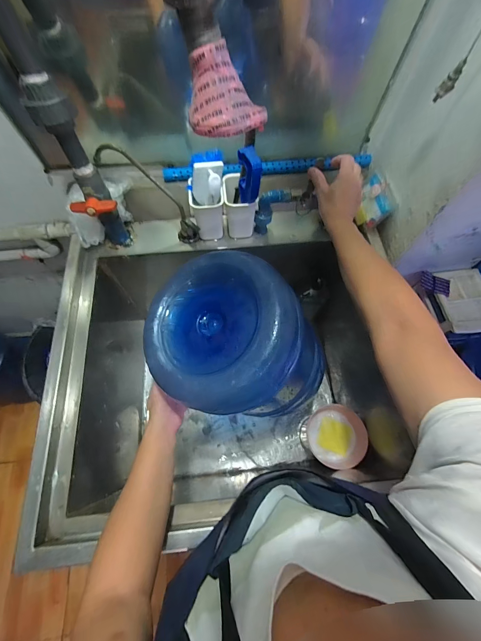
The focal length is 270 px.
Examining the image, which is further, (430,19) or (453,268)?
(453,268)

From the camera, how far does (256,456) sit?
2.658 feet

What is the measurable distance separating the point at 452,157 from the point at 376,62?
15.30 inches

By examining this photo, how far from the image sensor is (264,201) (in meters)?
0.586

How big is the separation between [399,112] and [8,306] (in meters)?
1.641

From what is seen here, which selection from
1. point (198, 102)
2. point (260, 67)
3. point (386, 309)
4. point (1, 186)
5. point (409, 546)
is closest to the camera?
point (409, 546)

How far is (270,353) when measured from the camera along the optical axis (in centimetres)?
35.3

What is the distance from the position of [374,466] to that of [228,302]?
56.9 cm

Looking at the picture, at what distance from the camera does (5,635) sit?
993mm

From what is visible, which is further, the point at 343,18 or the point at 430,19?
the point at 343,18

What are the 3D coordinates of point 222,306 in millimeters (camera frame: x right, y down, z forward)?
(-28, -22, 427)

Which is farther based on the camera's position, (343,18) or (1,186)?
(343,18)

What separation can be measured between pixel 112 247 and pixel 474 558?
0.729 meters

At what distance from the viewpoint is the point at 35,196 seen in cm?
67.4

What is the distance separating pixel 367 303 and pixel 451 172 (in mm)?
286

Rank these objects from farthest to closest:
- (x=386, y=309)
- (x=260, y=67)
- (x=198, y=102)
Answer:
1. (x=260, y=67)
2. (x=386, y=309)
3. (x=198, y=102)

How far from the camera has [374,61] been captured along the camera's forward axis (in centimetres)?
64.9

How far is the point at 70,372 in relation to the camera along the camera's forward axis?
1.743ft

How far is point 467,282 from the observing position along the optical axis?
0.709 meters

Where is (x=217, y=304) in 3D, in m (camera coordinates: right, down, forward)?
(-0.036, -0.026, 0.432)

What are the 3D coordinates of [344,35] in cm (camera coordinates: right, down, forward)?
(40.0, -109.3, 105.0)

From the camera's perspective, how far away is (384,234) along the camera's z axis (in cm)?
64.1

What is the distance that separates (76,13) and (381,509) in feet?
4.433
